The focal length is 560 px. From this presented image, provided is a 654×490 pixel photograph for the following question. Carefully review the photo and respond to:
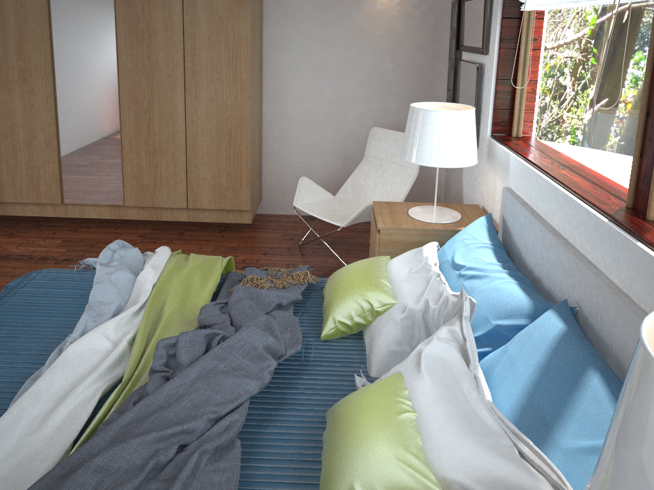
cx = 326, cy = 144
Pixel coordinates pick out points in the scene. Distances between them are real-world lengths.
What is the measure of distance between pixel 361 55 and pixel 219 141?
128cm

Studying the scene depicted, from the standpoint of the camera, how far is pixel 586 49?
2240 millimetres

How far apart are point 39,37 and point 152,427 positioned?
2.99 meters

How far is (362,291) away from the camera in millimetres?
2155

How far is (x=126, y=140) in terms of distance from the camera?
378 cm

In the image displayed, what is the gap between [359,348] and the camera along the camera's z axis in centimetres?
209

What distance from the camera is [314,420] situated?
66.9 inches

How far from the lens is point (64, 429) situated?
1.56 metres

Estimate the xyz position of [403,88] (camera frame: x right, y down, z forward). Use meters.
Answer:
(0.59, -0.43, 4.27)

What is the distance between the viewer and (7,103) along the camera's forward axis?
3743 mm

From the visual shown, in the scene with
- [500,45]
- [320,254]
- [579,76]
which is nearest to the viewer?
[579,76]

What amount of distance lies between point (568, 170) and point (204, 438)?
5.73ft

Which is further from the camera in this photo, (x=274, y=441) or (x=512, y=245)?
(x=512, y=245)

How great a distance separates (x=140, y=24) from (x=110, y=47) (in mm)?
257

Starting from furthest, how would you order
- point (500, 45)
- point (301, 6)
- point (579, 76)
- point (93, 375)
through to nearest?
point (301, 6) > point (500, 45) > point (579, 76) > point (93, 375)

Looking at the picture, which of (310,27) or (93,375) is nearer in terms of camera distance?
(93,375)

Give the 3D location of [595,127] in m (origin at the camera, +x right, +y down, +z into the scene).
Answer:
(1.03, -0.06, 2.14)

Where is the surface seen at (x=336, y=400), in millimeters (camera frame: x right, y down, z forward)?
(30, 826, 1790)

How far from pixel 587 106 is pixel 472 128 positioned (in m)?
0.64

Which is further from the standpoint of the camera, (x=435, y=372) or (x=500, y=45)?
(x=500, y=45)

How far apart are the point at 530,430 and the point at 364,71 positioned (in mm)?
3095

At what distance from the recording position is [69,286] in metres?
2.52

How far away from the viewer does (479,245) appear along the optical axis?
2.41 m
